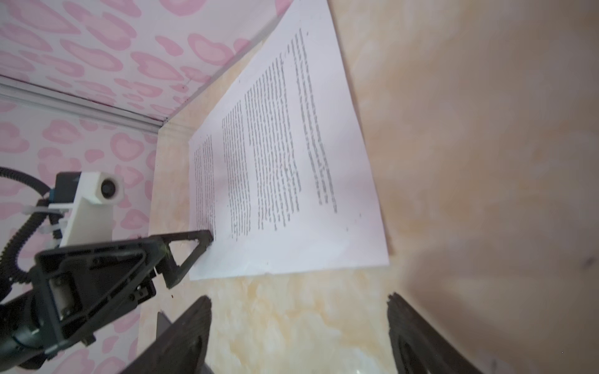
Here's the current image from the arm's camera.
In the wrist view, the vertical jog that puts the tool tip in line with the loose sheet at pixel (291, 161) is 2.8cm up.
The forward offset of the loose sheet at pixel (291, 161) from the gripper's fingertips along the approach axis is 9.9cm.
